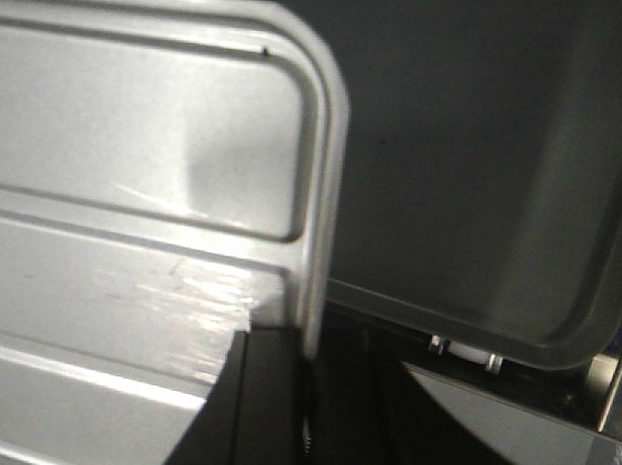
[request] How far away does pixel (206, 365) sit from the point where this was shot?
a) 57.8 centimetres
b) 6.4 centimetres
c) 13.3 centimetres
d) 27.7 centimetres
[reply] c
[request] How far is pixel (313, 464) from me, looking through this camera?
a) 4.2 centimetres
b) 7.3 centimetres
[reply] b
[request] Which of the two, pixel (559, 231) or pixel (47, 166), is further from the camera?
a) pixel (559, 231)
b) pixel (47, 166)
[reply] a
